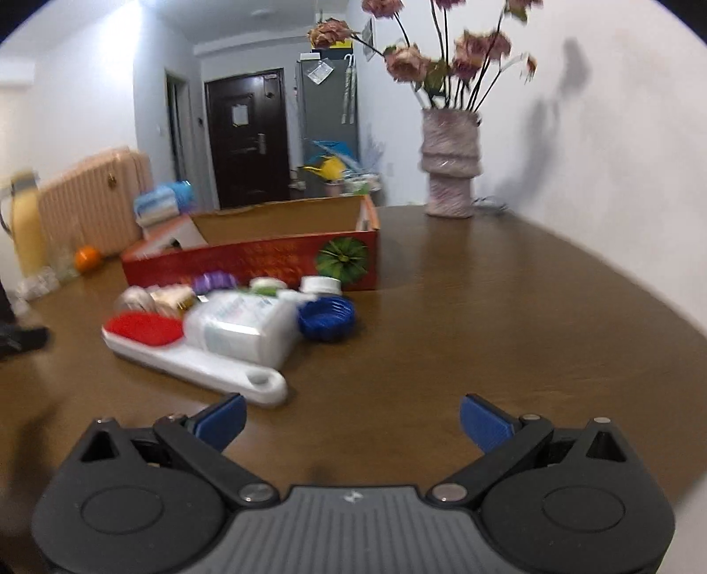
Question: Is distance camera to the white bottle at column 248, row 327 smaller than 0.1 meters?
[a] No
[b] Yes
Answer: [a] No

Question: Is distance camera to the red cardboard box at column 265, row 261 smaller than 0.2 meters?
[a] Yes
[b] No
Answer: [b] No

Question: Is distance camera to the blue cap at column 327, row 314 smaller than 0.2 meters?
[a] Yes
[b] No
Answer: [b] No

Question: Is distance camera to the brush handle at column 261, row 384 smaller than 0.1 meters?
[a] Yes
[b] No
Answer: [b] No

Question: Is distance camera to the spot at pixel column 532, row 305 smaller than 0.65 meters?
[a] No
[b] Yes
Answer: [b] Yes

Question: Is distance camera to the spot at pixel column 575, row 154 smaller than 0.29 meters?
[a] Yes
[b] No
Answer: [b] No

